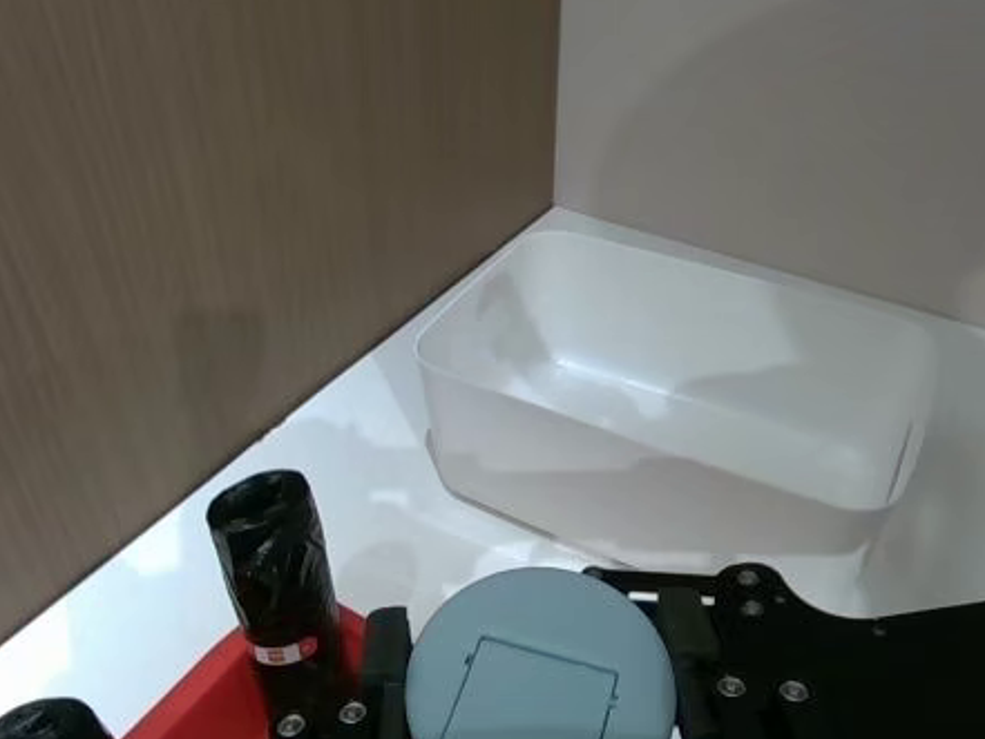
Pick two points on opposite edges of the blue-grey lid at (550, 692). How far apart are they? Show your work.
Real size ≈ 5.1 cm
Endpoints: (407, 703), (670, 684)
Size in the image = √((670 - 407)² + (703 - 684)²) = 264 px
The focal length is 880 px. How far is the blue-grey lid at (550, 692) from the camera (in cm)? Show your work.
Distance from the camera = focal length × real size / size in the image = 880 × 5.1 / 264 = 17.0 cm
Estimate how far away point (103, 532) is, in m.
0.56
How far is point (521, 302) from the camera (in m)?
0.69
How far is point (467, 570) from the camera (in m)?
0.57
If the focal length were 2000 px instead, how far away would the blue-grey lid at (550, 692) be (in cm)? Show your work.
Distance from the camera = focal length × real size / size in the image = 2000 × 5.1 / 264 = 38.6 cm
